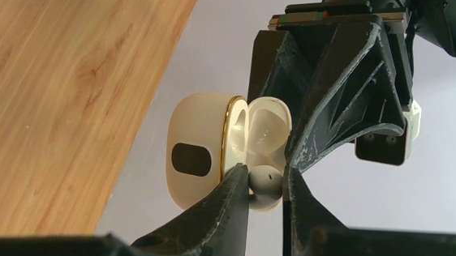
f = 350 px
Query: how far is the cream charging case seen at column 225, row 133 away from the gripper tips
Answer in inches. A rough figure will do. Format: JSON
Result: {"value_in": 1}
